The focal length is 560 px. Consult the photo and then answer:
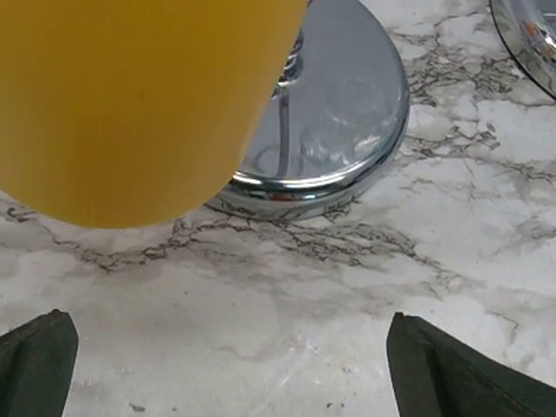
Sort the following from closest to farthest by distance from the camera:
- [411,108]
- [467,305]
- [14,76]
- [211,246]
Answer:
[14,76] < [211,246] < [467,305] < [411,108]

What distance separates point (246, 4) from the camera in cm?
10.1

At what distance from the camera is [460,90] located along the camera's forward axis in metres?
0.329

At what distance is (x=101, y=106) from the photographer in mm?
104

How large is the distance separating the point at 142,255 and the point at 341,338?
3.74 inches

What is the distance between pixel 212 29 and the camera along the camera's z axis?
10.0 centimetres

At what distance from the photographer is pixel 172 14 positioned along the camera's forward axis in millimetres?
95

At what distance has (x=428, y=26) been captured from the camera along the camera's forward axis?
0.345 metres

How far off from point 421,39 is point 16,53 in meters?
0.284

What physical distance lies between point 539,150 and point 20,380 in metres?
0.301

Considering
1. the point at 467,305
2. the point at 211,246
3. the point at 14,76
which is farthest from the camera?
the point at 467,305

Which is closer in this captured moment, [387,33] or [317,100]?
[317,100]

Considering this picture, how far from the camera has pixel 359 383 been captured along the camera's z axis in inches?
9.40

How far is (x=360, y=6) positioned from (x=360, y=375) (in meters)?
0.191

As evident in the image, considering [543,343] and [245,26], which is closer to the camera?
[245,26]

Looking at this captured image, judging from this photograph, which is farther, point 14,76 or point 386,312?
point 386,312

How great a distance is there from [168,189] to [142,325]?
113 millimetres

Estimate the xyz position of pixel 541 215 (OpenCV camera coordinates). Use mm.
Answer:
(141, 4, 306)

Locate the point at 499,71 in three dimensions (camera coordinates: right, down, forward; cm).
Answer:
(13.2, -8.1, 34.4)

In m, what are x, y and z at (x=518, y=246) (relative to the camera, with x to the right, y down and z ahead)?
(0.124, 0.020, 0.293)

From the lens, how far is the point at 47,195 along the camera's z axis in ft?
0.415

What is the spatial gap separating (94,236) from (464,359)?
0.173 m

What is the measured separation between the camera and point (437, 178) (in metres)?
0.298
